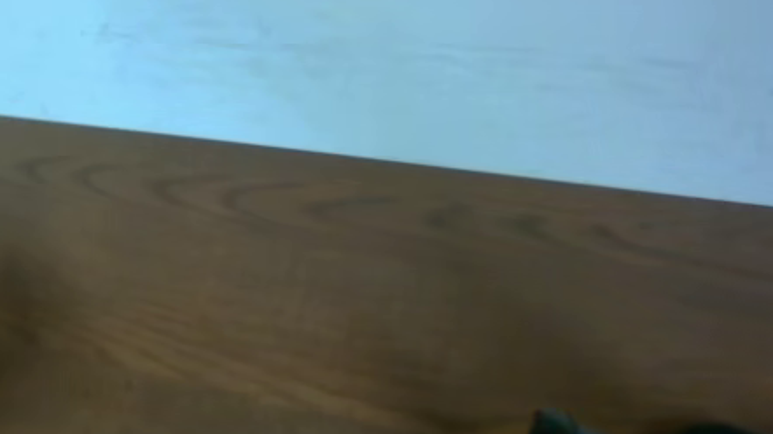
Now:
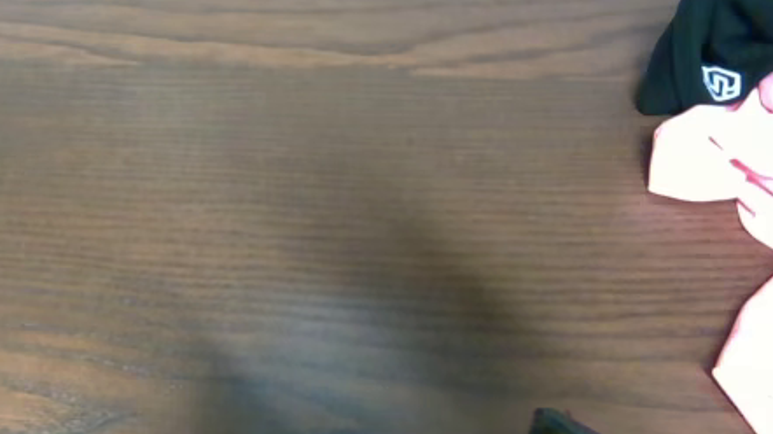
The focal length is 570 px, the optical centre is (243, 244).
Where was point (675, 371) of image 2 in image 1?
out of view
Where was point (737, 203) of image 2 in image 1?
out of view
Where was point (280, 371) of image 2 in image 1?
out of view
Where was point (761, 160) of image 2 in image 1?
out of view
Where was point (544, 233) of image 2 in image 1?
out of view
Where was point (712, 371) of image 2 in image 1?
out of view
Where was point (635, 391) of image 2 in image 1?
out of view
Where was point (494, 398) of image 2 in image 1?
out of view
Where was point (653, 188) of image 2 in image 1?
out of view
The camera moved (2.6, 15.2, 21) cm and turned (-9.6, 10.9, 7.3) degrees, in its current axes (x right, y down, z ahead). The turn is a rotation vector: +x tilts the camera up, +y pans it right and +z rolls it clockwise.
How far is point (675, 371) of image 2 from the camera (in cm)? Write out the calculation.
In image 1: out of view, so can't triangulate
Estimated depth ≈ 19.9 cm
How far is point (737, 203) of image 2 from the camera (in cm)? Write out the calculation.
In image 1: out of view, so can't triangulate
Estimated depth ≈ 23.7 cm
